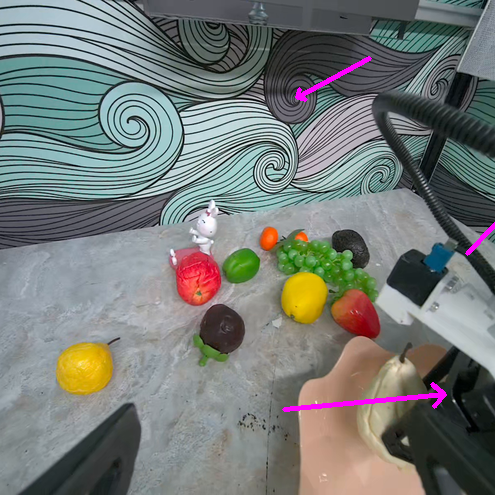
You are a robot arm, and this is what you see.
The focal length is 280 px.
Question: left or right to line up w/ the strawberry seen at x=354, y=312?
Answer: I'm going with right.

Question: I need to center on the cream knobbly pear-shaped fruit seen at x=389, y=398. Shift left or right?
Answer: Confirmed: right.

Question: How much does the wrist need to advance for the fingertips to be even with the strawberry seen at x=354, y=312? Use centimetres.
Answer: The strawberry seen at x=354, y=312: 25.6 centimetres.

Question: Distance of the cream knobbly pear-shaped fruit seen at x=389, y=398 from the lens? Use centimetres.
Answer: Roughly 23.6 centimetres.

